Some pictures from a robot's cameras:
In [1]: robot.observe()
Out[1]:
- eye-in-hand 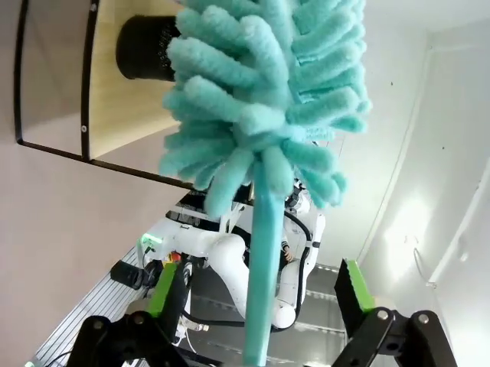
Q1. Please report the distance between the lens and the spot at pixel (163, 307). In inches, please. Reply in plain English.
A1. 4.0 inches, roughly.

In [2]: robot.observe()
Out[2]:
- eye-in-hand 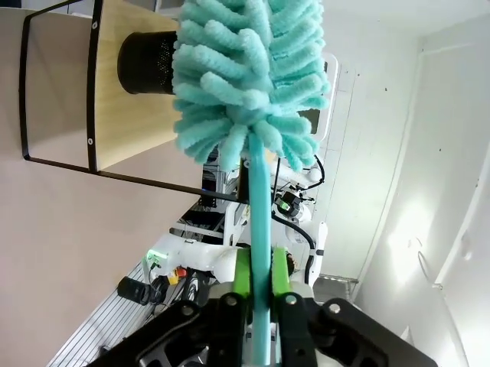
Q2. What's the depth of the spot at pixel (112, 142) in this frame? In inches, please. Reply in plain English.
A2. Somewhere near 12.0 inches.

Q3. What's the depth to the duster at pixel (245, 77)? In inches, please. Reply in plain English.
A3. The duster at pixel (245, 77) sits about 4.5 inches away.

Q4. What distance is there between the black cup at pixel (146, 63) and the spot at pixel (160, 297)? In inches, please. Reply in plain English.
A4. Approximately 45.6 inches.

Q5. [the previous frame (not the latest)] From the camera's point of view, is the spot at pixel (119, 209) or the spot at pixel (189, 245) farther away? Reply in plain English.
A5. The spot at pixel (189, 245) is more distant.

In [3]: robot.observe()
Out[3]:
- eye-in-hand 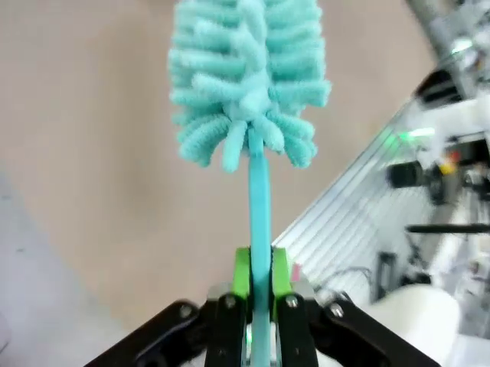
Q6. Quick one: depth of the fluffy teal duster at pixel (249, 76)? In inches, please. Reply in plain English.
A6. It's roughly 4.5 inches from the lens.

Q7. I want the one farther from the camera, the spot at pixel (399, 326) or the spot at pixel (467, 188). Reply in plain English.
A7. Looks like the spot at pixel (467, 188).

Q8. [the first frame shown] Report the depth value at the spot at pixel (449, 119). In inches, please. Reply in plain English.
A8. About 85.8 inches.

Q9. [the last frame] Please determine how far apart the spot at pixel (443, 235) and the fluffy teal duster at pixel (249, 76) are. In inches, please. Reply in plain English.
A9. About 39.9 inches.

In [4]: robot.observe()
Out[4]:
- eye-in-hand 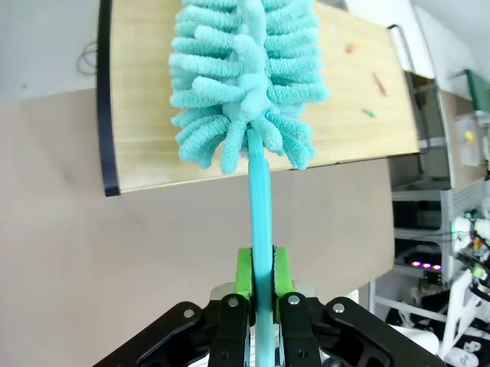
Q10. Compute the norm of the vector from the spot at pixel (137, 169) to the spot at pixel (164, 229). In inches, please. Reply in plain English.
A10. Just about 14.3 inches.

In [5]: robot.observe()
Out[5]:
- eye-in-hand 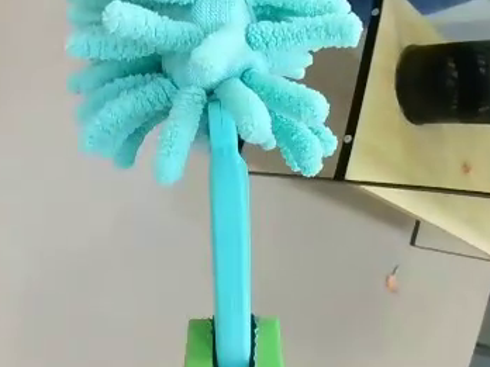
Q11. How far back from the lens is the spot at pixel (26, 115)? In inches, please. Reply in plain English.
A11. The spot at pixel (26, 115) sits about 16.3 inches away.

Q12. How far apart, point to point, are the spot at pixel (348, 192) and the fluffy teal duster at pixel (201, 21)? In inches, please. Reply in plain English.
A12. Best guess: 23.1 inches.

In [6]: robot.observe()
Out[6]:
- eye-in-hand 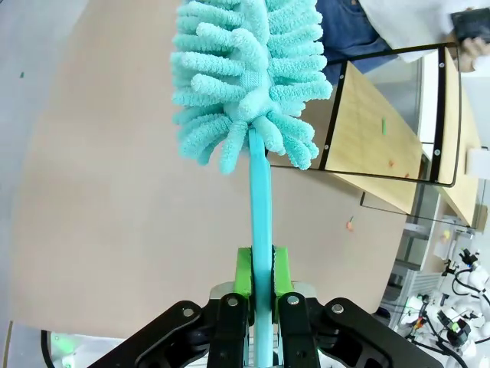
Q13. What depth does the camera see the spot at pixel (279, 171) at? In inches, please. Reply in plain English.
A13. Around 22.7 inches.

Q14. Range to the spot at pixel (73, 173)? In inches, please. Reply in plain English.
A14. Roughly 14.0 inches from the viewpoint.

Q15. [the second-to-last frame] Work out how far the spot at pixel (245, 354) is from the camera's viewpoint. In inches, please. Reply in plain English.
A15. I'd say 4.9 inches.

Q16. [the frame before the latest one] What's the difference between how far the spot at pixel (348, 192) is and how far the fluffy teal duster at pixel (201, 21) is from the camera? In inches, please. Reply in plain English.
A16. My estimate is 22.2 inches.

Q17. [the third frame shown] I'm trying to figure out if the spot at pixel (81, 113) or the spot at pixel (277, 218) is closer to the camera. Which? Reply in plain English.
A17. The spot at pixel (81, 113) is closer.

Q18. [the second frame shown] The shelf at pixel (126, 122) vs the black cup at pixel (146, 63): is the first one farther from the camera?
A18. Yes

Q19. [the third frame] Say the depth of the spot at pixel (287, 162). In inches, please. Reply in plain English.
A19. It's roughly 18.0 inches from the lens.

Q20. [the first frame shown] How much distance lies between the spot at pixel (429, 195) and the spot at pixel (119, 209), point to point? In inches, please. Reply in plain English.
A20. I get 113.8 inches.

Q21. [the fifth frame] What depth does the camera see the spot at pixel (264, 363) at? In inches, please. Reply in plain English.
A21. It's roughly 4.8 inches from the lens.

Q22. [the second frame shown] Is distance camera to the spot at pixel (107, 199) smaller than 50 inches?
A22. Yes

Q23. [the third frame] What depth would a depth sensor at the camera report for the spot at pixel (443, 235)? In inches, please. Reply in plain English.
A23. Its depth is about 31.8 inches.

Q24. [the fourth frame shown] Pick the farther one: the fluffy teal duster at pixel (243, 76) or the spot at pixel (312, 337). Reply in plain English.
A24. The fluffy teal duster at pixel (243, 76) is further away.

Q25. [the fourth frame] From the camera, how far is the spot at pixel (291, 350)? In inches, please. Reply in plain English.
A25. The camera is 3.0 inches from the spot at pixel (291, 350).

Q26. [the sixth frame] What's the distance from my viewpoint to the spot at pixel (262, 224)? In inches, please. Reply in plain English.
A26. Roughly 5.0 inches from the viewpoint.

